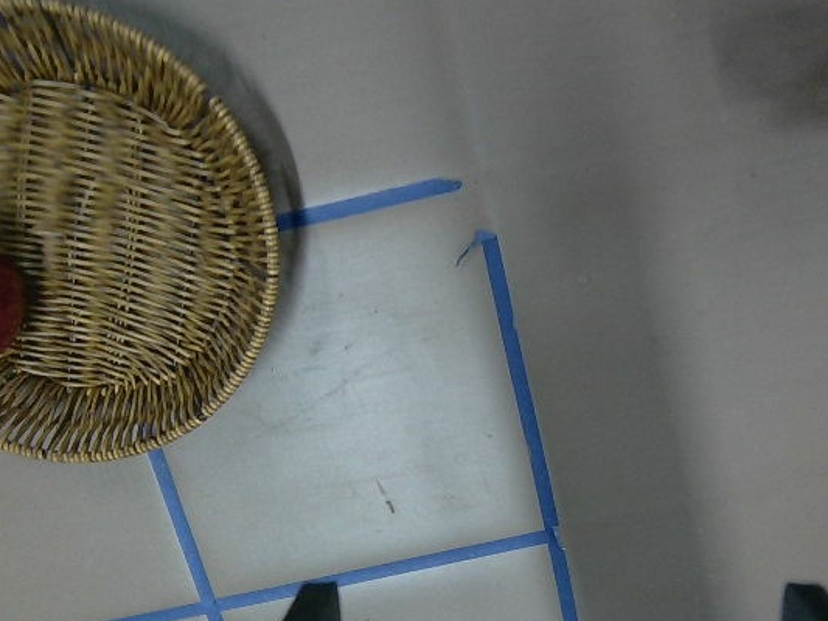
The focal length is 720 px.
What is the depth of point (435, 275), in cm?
43.1
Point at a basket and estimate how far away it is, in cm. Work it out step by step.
Location: (128, 199)
Edges: (132, 30), (132, 454)
Apparent size = 454 - 30 = 424 px
Physical size ~ 22.8 cm
Distance from the camera = focal length * physical size / apparent size = 720 * 22.8 / 424 = 38.7 cm
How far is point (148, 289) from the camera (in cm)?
42.2
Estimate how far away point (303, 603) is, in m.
0.137
